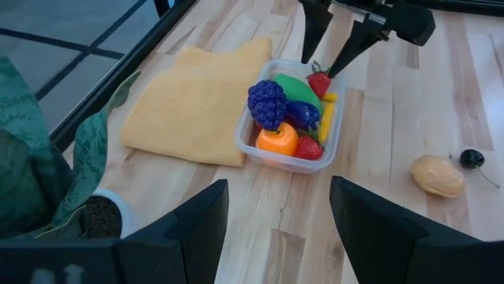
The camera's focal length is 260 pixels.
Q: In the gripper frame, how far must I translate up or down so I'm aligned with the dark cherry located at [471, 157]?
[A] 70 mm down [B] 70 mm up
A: [A] 70 mm down
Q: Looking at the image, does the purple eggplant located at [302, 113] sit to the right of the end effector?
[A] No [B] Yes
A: [B] Yes
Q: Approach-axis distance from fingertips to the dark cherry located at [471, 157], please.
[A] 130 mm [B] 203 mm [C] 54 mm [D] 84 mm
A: [B] 203 mm
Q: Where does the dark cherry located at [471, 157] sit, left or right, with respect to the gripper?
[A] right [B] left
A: [A] right
